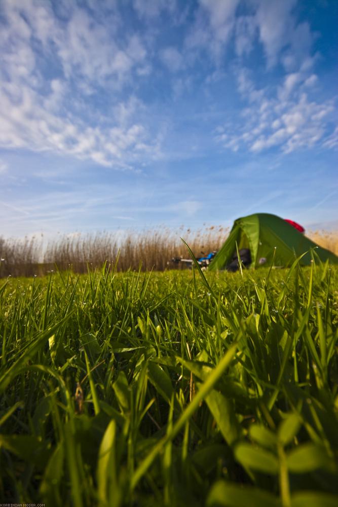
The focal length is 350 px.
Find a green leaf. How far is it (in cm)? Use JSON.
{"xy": [106, 463], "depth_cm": 20.6}
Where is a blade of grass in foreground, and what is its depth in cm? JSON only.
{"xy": [185, 414], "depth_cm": 18.7}
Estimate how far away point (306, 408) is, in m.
0.255
